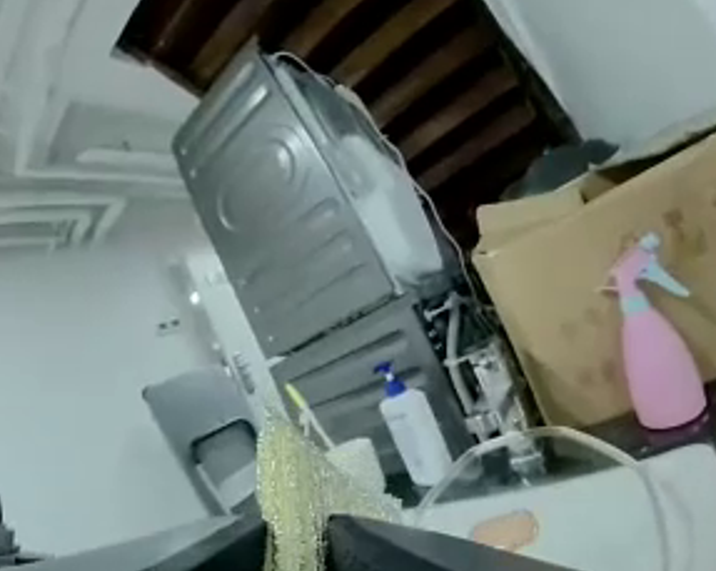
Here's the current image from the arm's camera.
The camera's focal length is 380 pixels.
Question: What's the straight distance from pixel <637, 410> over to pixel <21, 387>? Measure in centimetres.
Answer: About 241.9 centimetres.

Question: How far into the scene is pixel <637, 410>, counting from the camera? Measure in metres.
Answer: About 0.405 metres.

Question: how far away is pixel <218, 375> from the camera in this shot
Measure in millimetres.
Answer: About 2341 millimetres.

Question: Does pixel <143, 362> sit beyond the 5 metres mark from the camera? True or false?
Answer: False.

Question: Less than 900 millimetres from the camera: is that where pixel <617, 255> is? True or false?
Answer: True.

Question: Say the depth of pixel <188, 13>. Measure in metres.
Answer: About 1.413 metres.

